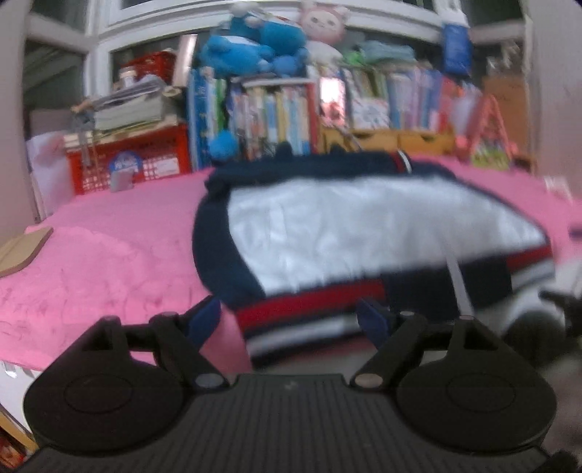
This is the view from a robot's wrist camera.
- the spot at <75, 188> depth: 0.574m
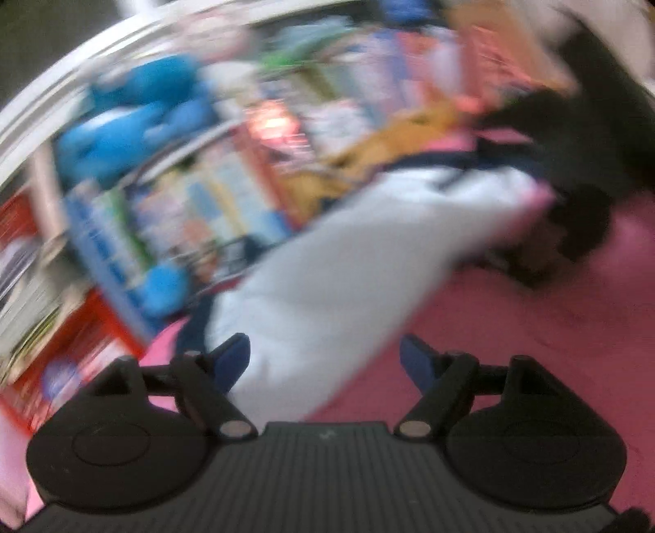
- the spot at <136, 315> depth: 0.418m
